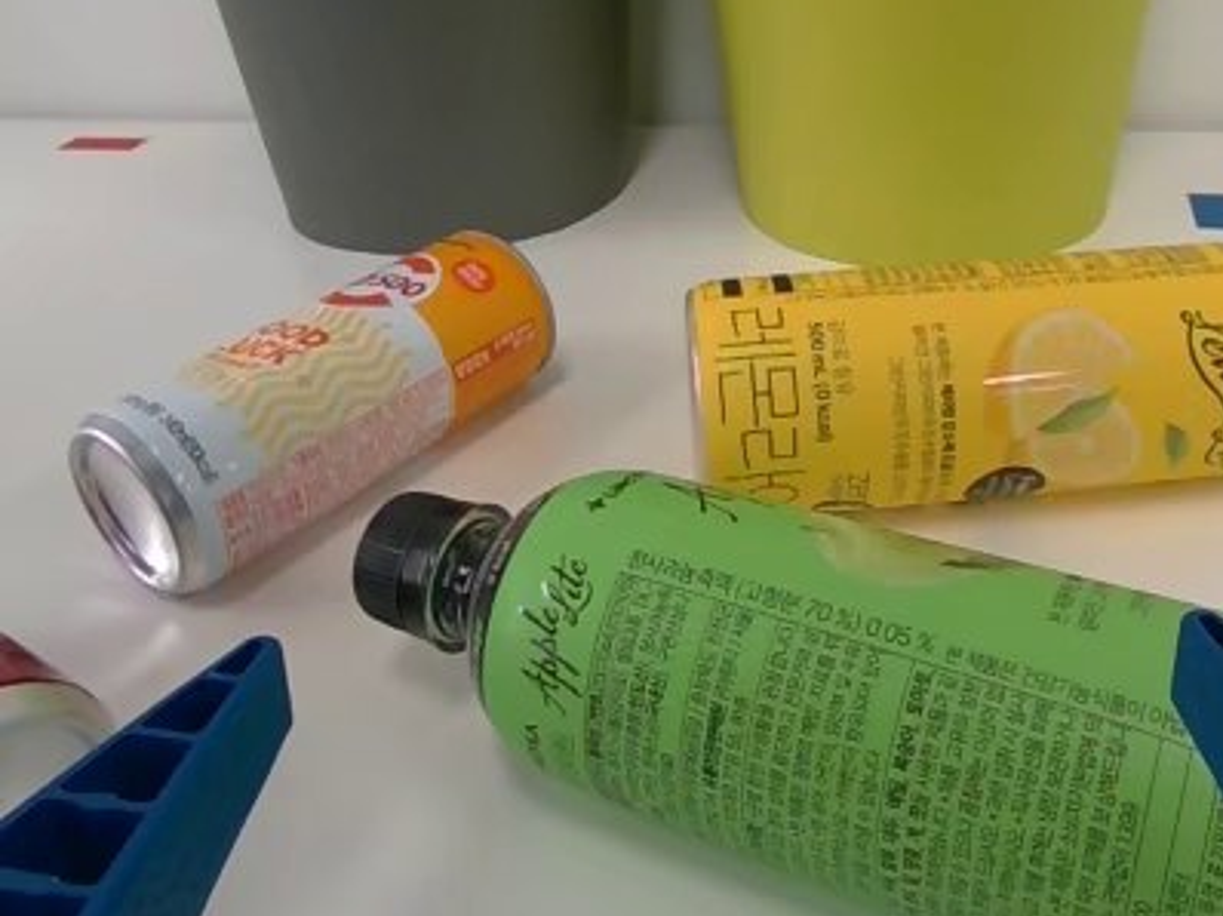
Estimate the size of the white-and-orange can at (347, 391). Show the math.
Actual span ≈ 13.7 cm
Opposite edges: (100, 526), (540, 286)
Span in the image = √((540 − 100)² + (526 − 286)²) = 501 px
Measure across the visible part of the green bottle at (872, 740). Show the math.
Actual span ≈ 6.1 cm
Opposite edges: (823, 882), (942, 546)
Span in the image = √((942 − 823)² + (882 − 546)²) = 356 px
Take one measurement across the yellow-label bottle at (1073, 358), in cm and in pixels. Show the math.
Actual span ≈ 6.0 cm
Opposite edges: (1066, 256), (1083, 486)
Span in the image = √((1083 − 1066)² + (486 − 256)²) = 231 px
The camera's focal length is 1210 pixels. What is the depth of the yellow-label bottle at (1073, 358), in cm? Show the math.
Depth = focal length × actual span ÷ span in the image = 1210 × 6.0 ÷ 231 = 31.4 cm
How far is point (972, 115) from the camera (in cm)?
43.4
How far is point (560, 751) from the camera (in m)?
0.222
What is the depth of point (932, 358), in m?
0.297
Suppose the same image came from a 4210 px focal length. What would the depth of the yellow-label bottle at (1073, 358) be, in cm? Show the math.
Depth = focal length × actual span ÷ span in the image = 4210 × 6.0 ÷ 231 = 109.4 cm
